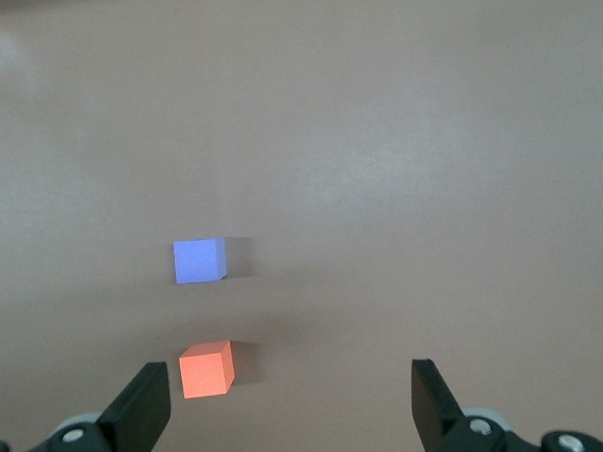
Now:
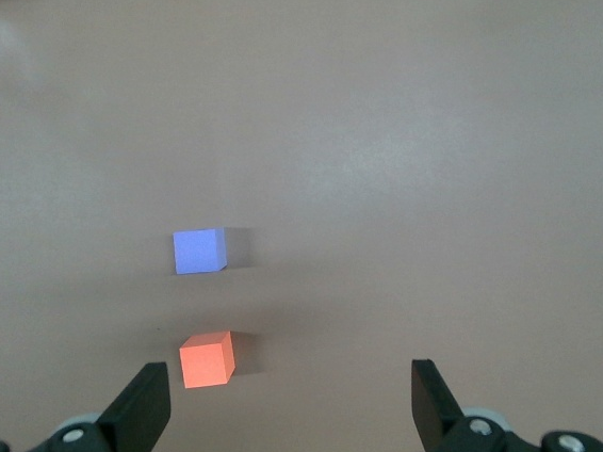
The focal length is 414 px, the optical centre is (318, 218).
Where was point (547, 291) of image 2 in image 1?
[545, 300]
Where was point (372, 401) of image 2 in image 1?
[372, 410]
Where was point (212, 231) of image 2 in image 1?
[212, 241]
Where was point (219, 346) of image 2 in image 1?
[219, 356]
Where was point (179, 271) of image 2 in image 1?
[179, 280]
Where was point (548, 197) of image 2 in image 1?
[546, 206]
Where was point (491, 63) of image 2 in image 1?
[488, 74]
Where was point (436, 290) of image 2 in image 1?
[435, 299]
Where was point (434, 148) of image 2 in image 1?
[432, 158]
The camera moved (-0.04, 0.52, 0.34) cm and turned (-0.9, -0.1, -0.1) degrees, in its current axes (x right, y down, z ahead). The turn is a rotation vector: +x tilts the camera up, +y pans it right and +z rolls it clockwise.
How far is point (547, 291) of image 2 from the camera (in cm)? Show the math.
In image 1: (545, 300)
Lens distortion: small
Without the rotation = (545, 300) rotated by (0.9, 0.1, 0.1) degrees = (545, 294)
Parallax in y = 294 - 291 = 3 px, too small to triangulate
Estimated depth ~ 64.6 cm
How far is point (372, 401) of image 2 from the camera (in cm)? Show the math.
In image 1: (372, 410)
Lens distortion: small
Without the rotation = (372, 410) rotated by (0.9, 0.1, 0.1) degrees = (372, 402)
Parallax in y = 402 - 401 = 1 px, too small to triangulate
Estimated depth ~ 65.6 cm
